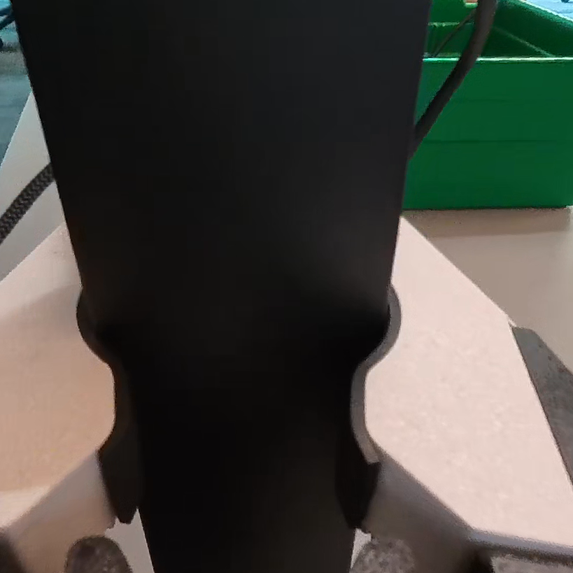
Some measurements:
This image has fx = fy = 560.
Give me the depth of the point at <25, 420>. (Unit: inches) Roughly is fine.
3 in
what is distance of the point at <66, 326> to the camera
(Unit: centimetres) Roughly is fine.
9 cm
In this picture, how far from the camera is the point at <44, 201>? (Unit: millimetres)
356 mm
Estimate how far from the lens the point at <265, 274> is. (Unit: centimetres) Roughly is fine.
8 cm
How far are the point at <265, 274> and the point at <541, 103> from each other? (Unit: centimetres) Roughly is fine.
31 cm
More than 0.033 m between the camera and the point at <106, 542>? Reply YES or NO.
YES
